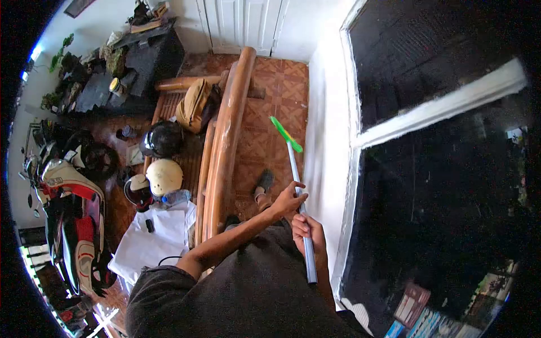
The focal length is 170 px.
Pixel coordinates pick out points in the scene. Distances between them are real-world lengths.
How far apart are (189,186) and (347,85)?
3.906 feet

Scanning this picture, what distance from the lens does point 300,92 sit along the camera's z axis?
1558mm

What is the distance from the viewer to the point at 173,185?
922 mm

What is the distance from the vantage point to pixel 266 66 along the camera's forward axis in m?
1.49

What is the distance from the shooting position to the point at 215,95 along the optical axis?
3.229 ft

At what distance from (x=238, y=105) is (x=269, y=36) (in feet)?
3.21

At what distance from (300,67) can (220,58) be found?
2.679ft

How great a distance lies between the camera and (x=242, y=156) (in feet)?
4.47

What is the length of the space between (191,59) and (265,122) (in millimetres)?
1023

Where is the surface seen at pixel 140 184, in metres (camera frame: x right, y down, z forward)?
(-0.820, 0.102, 0.823)

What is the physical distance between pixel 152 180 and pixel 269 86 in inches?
48.90

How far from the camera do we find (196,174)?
1.11 m

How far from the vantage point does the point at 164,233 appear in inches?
40.25

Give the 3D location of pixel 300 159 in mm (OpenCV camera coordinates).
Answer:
(226, -75, 1513)

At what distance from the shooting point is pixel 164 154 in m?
0.97

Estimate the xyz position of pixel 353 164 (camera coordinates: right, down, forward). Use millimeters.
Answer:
(367, -16, 750)

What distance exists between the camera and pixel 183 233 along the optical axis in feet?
3.41
